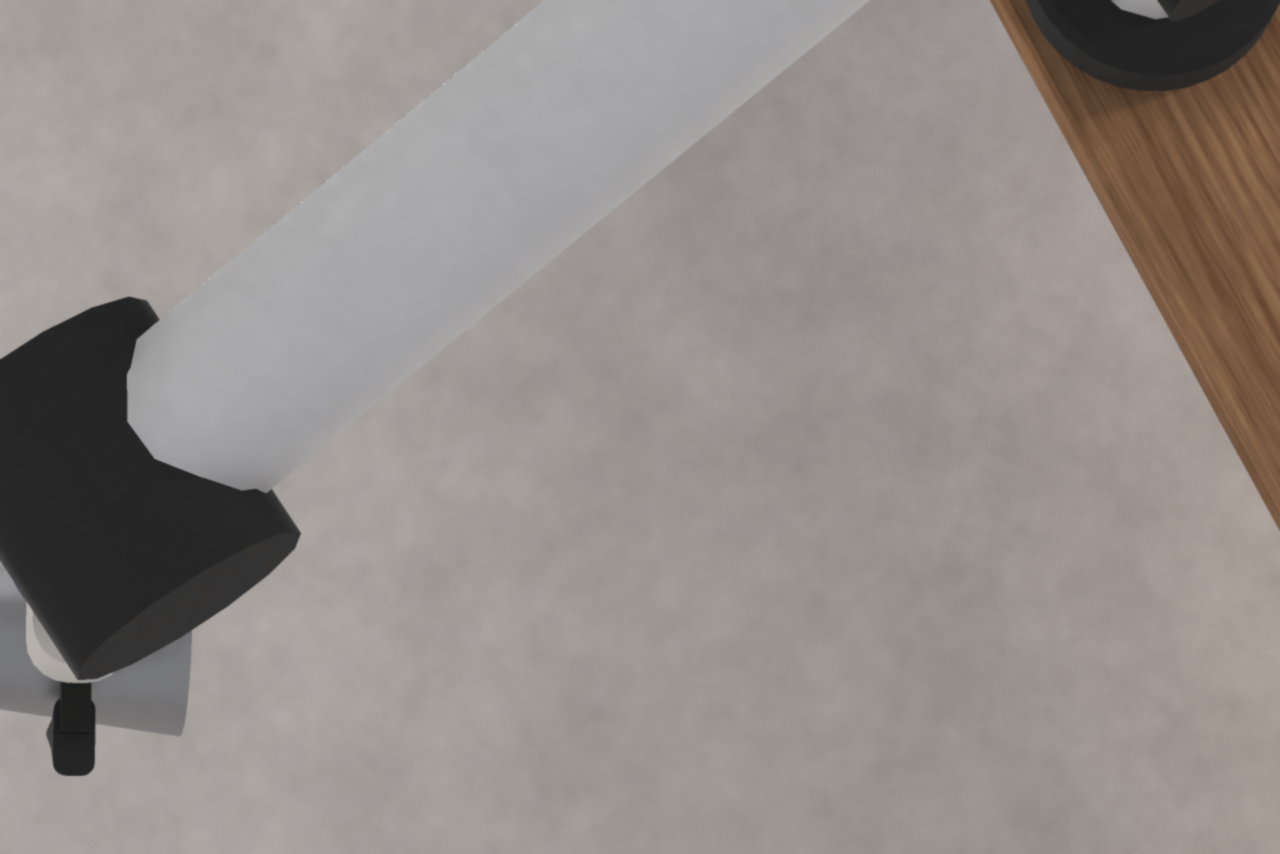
Operator: Could you check if pixel column 26, row 696 is closer to the camera than 4 m?
Robot: Yes.
Operator: For this image, determine the depth of pixel column 1045, row 126. Use m. Number only.
Robot: 2.48
Operator: I'd like to know the distance between pixel column 1045, row 126 and pixel column 363, row 301. Use m. Number only.
Robot: 1.24
Operator: Can you tell if pixel column 363, row 301 is closer to the camera than pixel column 217, row 131?
Robot: Yes.
Operator: For my depth test, please say which of pixel column 577, row 261 and pixel column 1062, row 21 is the farther object.
Robot: pixel column 577, row 261
